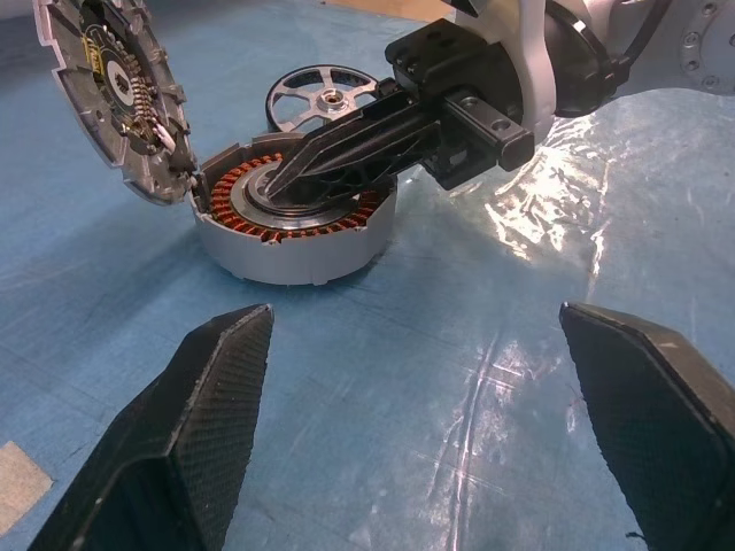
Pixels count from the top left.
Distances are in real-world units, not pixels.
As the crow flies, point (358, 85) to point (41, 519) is 267mm.
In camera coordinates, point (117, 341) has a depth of 173mm.
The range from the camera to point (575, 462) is 146mm.
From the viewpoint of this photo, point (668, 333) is 76mm away.
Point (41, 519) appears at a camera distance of 127mm.
